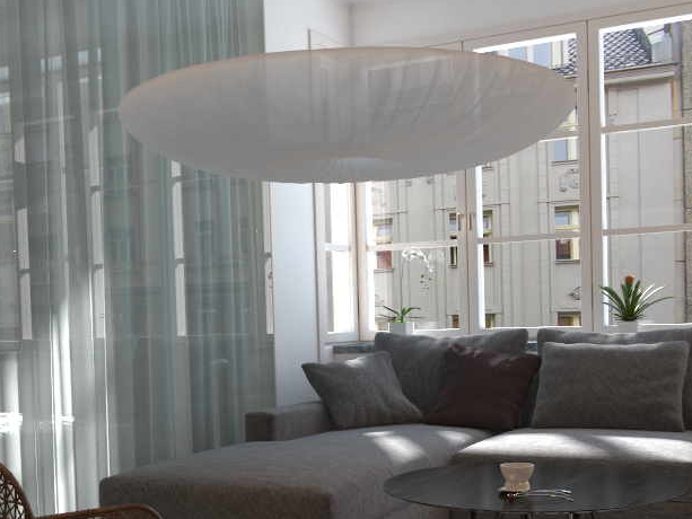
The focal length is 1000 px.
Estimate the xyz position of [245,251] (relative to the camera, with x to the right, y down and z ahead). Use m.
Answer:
(-0.49, -0.04, 4.87)

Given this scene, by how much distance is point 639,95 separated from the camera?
59741 mm

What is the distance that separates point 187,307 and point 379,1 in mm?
2424

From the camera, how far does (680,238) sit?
2282 inches

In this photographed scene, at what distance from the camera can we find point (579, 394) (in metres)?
4.40

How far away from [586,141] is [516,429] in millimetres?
1648

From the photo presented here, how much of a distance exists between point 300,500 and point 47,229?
1405 mm

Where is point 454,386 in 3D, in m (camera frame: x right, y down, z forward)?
(0.51, 0.60, 4.70)

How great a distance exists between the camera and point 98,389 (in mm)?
3871

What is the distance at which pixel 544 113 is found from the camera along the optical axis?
302 centimetres

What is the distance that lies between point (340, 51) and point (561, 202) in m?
61.0

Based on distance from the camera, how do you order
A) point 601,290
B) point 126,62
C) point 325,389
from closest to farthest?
point 126,62, point 325,389, point 601,290

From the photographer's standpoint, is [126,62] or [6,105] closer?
[6,105]

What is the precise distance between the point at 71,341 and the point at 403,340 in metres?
1.90

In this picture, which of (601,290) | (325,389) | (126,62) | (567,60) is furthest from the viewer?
(567,60)

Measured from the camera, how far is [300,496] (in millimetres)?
3163

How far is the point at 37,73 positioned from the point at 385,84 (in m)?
1.63

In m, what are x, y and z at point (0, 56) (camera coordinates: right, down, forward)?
(-1.20, -0.70, 3.56)

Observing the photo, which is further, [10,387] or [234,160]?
[10,387]

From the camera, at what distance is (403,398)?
481 centimetres

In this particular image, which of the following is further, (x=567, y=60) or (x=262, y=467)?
(x=567, y=60)

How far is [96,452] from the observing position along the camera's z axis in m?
3.83

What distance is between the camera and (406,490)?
8.93 ft
